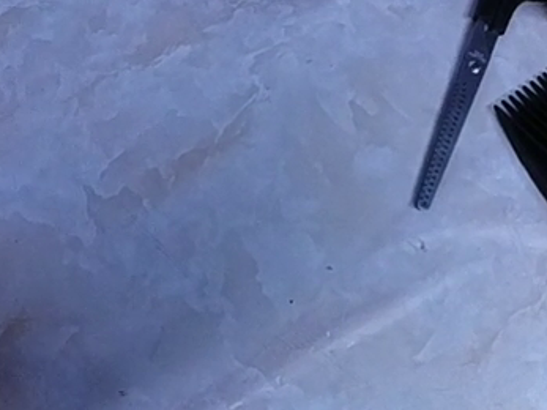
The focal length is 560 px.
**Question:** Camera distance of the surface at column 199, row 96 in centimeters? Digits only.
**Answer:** 22.0

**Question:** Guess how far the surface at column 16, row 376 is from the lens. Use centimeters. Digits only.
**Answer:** 19.3

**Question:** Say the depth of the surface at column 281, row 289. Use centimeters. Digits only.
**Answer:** 20.3

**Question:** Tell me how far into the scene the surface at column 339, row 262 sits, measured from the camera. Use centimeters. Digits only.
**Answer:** 20.6

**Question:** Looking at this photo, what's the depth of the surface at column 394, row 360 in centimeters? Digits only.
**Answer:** 19.8

